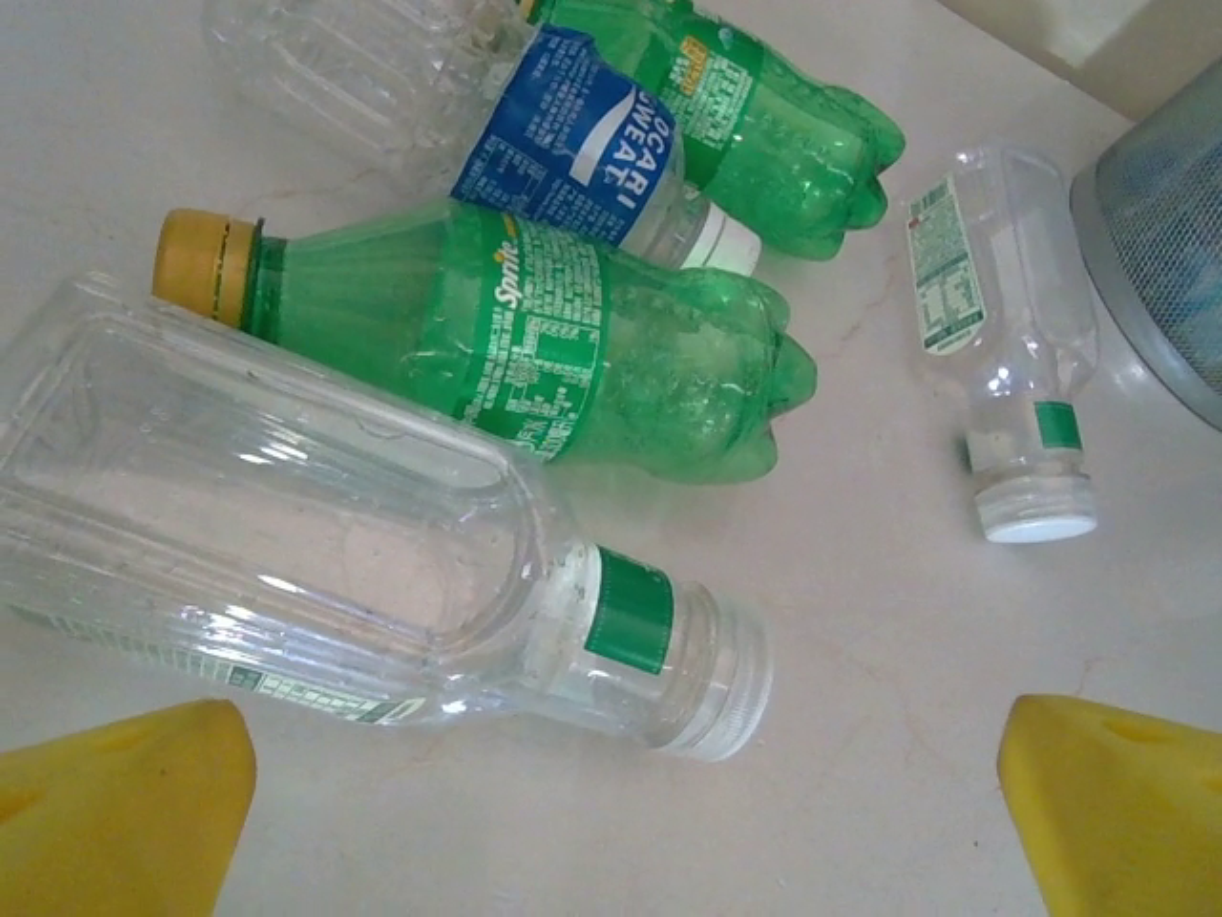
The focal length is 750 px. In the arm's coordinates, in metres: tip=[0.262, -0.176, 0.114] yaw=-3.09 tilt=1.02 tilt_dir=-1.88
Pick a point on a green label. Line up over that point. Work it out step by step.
Green label: pixel (634, 619)
Spot straight below the gripper: (414, 785)
Offset right in the picture ~ 0.031 m
Offset up in the picture ~ 0.030 m
Picture right, in the arm's axes = (cos(yaw), sin(yaw)) = (cos(-3.09), sin(-3.09)) = (-0.999, -0.052)
Picture up, in the arm's axes = (-sin(yaw), cos(yaw)) = (0.052, -0.999)
Move = offset right * picture right + offset up * picture up = 0.031 * (-0.999, -0.052) + 0.030 * (0.052, -0.999) = (-0.029, -0.032) m
Target = tip + move = (0.262, -0.176) + (-0.029, -0.032) = (0.233, -0.208) m
Distance to move = sqrt((-0.029)**2 + (-0.032)**2) = 0.043 m
Already lined up (within 0.02 m)? 0.043 >= 0.02, so no
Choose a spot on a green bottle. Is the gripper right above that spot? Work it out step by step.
Green bottle: pixel (579, 352)
Spot straight below the gripper: (414, 785)
Offset right in the picture ~ 0.013 m
Offset up in the picture ~ 0.087 m
Picture right, in the arm's axes = (cos(yaw), sin(yaw)) = (cos(-3.09), sin(-3.09)) = (-0.999, -0.052)
Picture up, in the arm's axes = (-sin(yaw), cos(yaw)) = (0.052, -0.999)
Move = offset right * picture right + offset up * picture up = 0.013 * (-0.999, -0.052) + 0.087 * (0.052, -0.999) = (-0.008, -0.088) m
Target = tip + move = (0.262, -0.176) + (-0.008, -0.088) = (0.254, -0.264) m
Distance to move = sqrt((-0.008)**2 + (-0.088)**2) = 0.088 m
Lined up (within 0.02 m)? 0.088 >= 0.02, so no
